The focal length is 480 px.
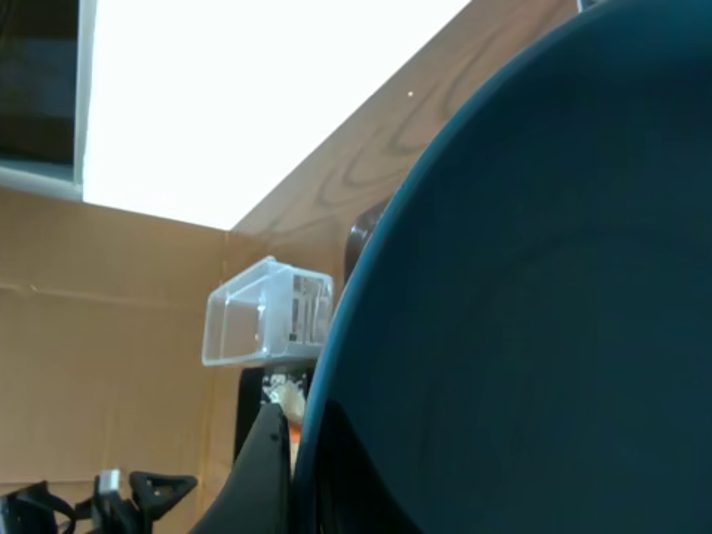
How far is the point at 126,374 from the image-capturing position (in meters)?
1.033

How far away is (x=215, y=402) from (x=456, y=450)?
1.047 meters

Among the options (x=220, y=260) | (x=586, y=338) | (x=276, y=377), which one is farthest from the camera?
(x=220, y=260)

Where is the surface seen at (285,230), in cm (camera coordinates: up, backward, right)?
(6.5, -86.0, -12.8)

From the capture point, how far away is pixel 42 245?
98.8 cm

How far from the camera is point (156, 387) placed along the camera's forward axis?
1.061 m

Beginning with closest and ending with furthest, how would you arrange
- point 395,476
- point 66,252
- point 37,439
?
point 395,476
point 37,439
point 66,252

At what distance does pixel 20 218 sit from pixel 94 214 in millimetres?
150

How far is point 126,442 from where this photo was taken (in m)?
1.007

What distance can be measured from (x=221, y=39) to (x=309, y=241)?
0.317 m

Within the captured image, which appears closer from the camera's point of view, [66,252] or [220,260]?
[66,252]

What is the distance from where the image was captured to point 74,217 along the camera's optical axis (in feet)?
3.393

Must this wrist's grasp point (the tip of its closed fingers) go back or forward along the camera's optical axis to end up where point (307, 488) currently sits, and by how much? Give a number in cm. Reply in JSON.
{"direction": "back", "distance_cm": 1.9}

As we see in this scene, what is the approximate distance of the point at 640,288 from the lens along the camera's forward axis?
0.146 metres

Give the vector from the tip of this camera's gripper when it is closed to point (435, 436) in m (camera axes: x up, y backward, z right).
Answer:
(-0.008, -0.028, 0.029)

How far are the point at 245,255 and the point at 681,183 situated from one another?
3.162 feet

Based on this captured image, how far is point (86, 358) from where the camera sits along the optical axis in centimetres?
99.4

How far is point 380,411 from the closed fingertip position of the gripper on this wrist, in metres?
0.023

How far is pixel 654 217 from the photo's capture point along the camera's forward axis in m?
0.144

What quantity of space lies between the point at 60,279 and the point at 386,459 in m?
1.097

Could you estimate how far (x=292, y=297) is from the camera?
2.043 ft

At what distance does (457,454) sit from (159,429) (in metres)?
1.083

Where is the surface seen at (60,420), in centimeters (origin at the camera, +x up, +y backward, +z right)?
(-32.2, -94.6, -61.9)

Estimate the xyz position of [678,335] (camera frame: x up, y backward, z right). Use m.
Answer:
(-0.020, -0.149, 0.093)

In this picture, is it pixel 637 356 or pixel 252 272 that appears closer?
pixel 637 356

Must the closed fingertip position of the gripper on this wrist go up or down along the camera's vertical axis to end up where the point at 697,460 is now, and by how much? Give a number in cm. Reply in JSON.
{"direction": "down", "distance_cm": 2.2}
